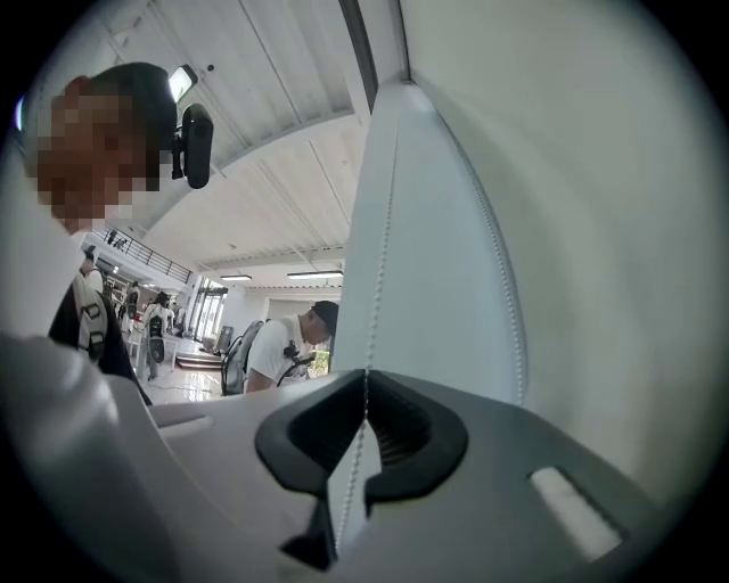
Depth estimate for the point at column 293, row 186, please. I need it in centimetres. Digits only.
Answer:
170.6
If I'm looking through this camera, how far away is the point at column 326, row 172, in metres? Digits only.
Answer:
1.541
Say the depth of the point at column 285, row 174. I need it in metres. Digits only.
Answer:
1.565
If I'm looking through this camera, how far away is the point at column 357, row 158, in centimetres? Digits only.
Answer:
138.3
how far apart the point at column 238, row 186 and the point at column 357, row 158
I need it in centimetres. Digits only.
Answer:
152.0
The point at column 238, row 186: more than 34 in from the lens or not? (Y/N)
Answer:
Y
